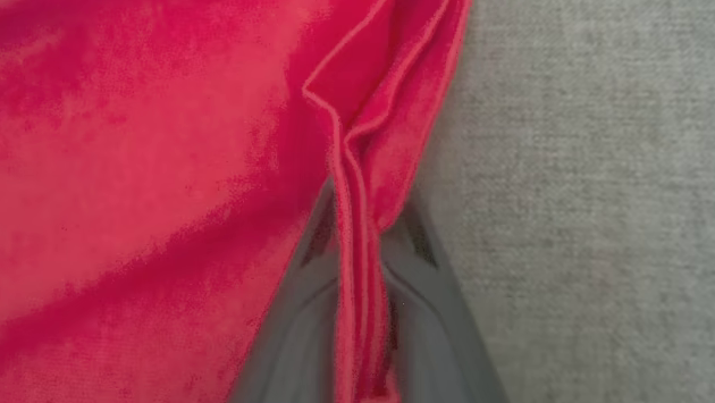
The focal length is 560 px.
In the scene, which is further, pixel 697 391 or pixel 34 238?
pixel 34 238

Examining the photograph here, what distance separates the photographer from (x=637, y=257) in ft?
0.300

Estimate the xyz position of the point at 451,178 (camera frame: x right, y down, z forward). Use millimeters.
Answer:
(18, -4, 102)

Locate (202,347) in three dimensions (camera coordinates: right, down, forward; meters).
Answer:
(-0.026, 0.025, 0.099)

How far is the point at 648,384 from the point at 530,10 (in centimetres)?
7.4

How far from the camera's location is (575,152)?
0.325 feet

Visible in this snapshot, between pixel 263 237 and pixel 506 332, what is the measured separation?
0.046m

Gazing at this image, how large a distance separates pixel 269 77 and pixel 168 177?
2.9 cm

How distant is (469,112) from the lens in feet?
0.348

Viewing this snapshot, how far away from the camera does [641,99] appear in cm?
10.0

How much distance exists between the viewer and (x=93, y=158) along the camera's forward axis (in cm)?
11.9

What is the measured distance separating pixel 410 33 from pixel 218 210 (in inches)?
2.03

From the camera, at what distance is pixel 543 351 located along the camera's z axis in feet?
0.296

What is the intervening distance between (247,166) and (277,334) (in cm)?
4.4

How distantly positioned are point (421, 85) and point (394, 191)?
2.5 centimetres

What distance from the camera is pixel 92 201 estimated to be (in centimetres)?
11.4

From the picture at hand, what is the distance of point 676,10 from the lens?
0.105 meters

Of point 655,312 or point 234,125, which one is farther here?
point 234,125

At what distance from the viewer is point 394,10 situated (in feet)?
0.373

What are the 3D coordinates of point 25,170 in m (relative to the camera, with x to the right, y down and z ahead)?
(-0.070, -0.007, 0.120)
